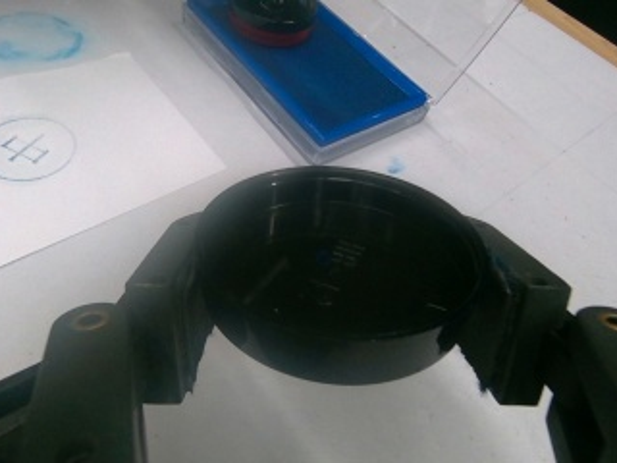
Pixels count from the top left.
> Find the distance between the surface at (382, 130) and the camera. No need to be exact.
23 centimeters
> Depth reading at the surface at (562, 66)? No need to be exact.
34 centimeters
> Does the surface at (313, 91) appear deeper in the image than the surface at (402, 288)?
yes
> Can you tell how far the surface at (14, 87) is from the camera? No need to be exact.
20 centimeters
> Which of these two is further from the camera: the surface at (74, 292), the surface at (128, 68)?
the surface at (128, 68)
